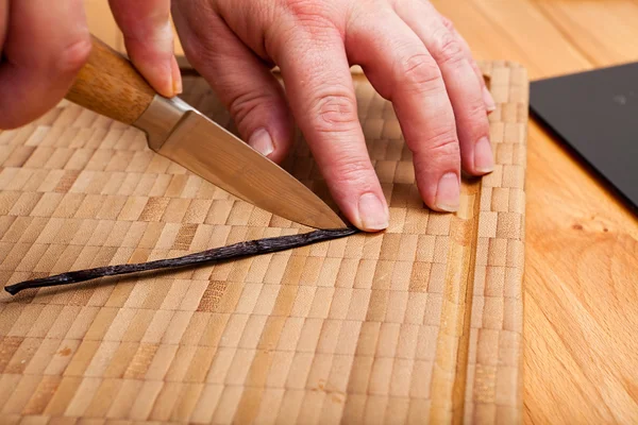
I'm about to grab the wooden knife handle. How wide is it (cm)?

2.3 centimeters

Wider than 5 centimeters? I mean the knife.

no

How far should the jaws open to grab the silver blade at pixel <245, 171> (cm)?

2.0 centimeters

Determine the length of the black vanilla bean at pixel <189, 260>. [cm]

14.9 centimeters

